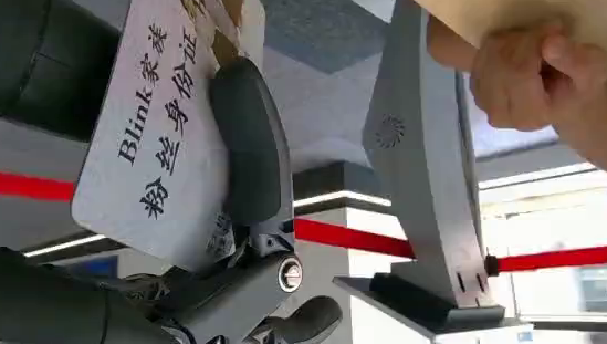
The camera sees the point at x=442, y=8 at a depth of 37.4 cm.
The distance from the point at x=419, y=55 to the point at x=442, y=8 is 97.7 cm.
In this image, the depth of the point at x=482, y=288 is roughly 124.3 cm.
